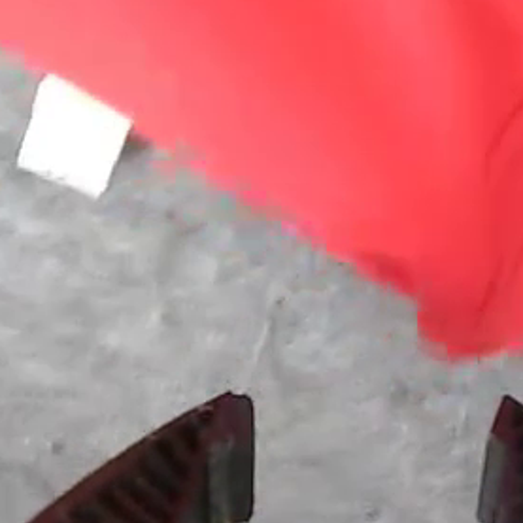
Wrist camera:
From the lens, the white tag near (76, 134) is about 14.7cm away.
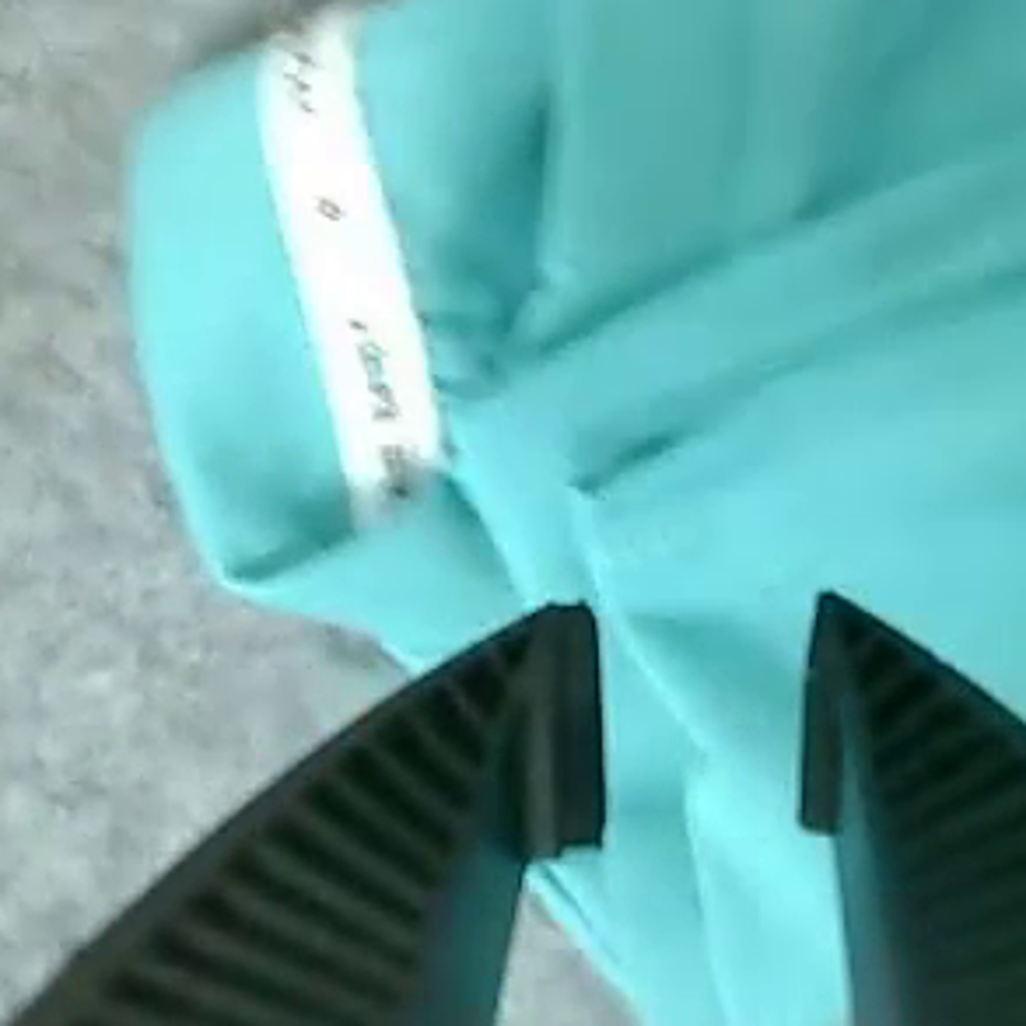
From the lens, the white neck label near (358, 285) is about 16.7cm away.
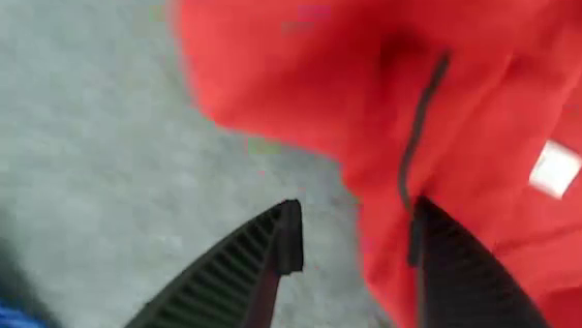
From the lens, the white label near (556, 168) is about 16.8cm away.
